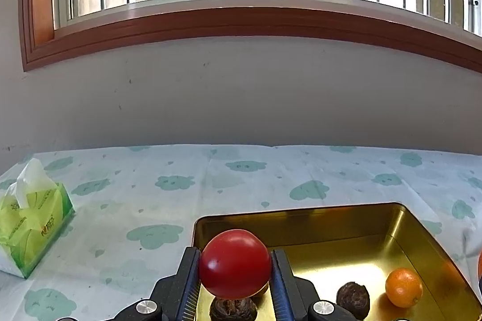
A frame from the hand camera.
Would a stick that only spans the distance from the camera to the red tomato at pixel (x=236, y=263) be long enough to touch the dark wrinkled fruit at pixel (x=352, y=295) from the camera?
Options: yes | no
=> no
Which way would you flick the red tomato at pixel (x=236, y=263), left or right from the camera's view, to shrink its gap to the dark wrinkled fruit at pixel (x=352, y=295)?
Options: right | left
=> right
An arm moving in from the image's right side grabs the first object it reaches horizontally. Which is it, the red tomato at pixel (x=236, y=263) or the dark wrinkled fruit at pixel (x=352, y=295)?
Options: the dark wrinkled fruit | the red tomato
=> the dark wrinkled fruit
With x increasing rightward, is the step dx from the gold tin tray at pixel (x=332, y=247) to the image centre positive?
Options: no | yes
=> no
